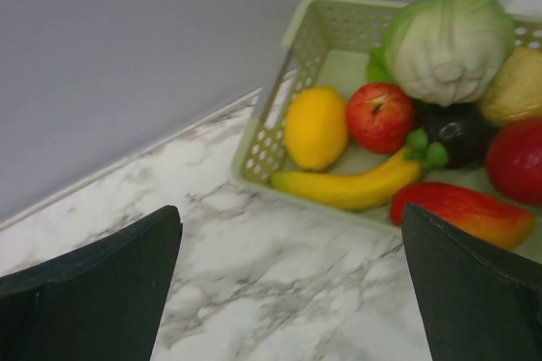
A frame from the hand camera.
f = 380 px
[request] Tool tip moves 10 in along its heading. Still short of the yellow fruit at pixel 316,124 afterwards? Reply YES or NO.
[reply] NO.
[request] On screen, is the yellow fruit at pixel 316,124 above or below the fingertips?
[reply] In the picture, the yellow fruit at pixel 316,124 is above the fingertips.
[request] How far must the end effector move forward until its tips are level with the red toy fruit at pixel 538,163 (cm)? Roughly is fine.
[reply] The forward offset of the red toy fruit at pixel 538,163 from the gripper's fingertips along the tool axis is 10 cm.
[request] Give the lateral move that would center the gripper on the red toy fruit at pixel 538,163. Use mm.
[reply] To be in line with the red toy fruit at pixel 538,163, the fingertips should slide 184 mm to the right.
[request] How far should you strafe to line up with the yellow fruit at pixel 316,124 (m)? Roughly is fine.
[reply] Measured left/right from the fingertips, the yellow fruit at pixel 316,124 sits 0.02 m to the right.
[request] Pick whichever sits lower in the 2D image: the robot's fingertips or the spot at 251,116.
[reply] In the 2D image, the robot's fingertips appear lower than the spot at 251,116.
